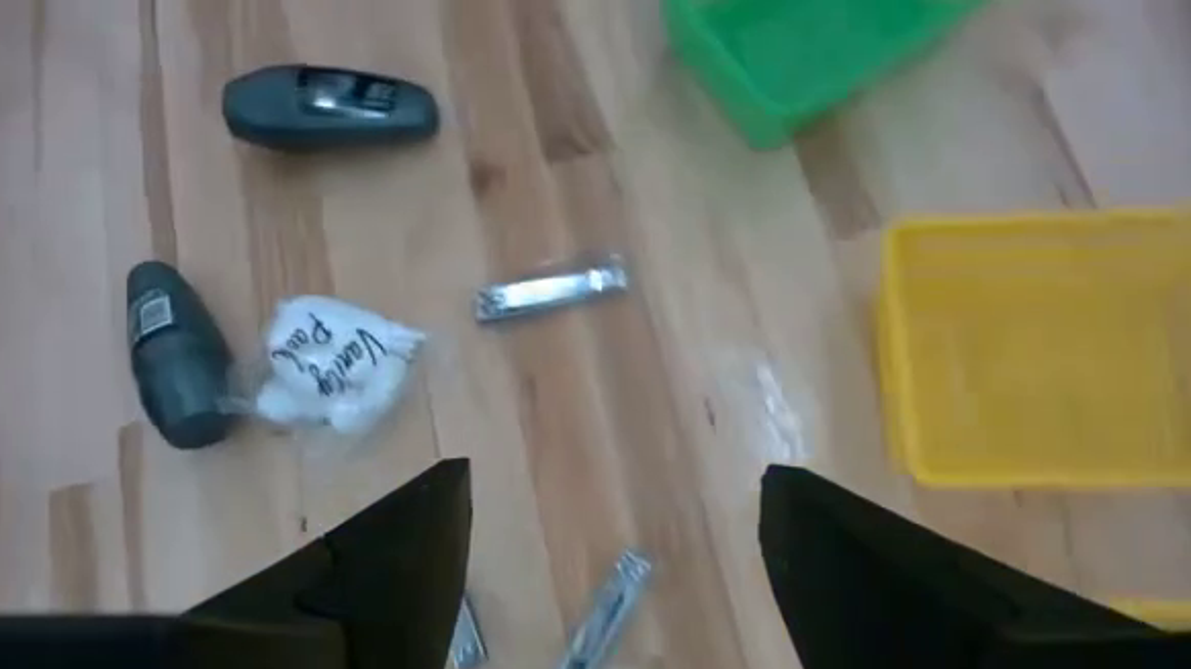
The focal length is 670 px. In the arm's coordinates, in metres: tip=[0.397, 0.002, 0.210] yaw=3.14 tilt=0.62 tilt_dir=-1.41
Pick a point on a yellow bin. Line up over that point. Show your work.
Yellow bin: pixel (1044, 350)
Where the gripper would land: (629, 522)
Error right in the picture ≈ 0.200 m
Error up in the picture ≈ 0.079 m
Picture right, in the arm's axes = (cos(yaw), sin(yaw)) = (cos(3.14), sin(3.14)) = (-1.000, 0.002)
Picture up, in the arm's axes = (-sin(yaw), cos(yaw)) = (-0.002, -1.000)
Move = error right × picture right + error up × picture up = 0.200 × (-1.000, 0.002) + 0.079 × (-0.002, -1.000) = (-0.200, -0.079) m
New position = tip + move = (0.397, 0.002) + (-0.200, -0.079) = (0.197, -0.077) m
Length of the move = √((-0.200)² + (-0.079)²) = 0.215 m
Lined up before moving (within 0.02 m)? 0.215 ≥ 0.02, so no
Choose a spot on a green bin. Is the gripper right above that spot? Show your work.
Green bin: pixel (797, 50)
Where the gripper would land: (629, 522)
Error right in the picture ≈ 0.101 m
Error up in the picture ≈ 0.256 m
Picture right, in the arm's axes = (cos(yaw), sin(yaw)) = (cos(3.14), sin(3.14)) = (-1.000, 0.002)
Picture up, in the arm's axes = (-sin(yaw), cos(yaw)) = (-0.002, -1.000)
Move = error right × picture right + error up × picture up = 0.101 × (-1.000, 0.002) + 0.256 × (-0.002, -1.000) = (-0.102, -0.256) m
New position = tip + move = (0.397, 0.002) + (-0.102, -0.256) = (0.295, -0.254) m
Length of the move = √((-0.102)² + (-0.256)²) = 0.276 m
Lined up (within 0.02 m)? 0.276 ≥ 0.02, so no
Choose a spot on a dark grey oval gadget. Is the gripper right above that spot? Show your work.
Dark grey oval gadget: pixel (174, 352)
Where the gripper would land: (629, 522)
Error right in the picture ≈ -0.222 m
Error up in the picture ≈ 0.082 m
Picture right, in the arm's axes = (cos(yaw), sin(yaw)) = (cos(3.14), sin(3.14)) = (-1.000, 0.002)
Picture up, in the arm's axes = (-sin(yaw), cos(yaw)) = (-0.002, -1.000)
Move = error right × picture right + error up × picture up = -0.222 × (-1.000, 0.002) + 0.082 × (-0.002, -1.000) = (0.222, -0.082) m
New position = tip + move = (0.397, 0.002) + (0.222, -0.082) = (0.619, -0.080) m
Length of the move = √(0.222² + (-0.082)²) = 0.237 m
Lined up (within 0.02 m)? 0.237 ≥ 0.02, so no
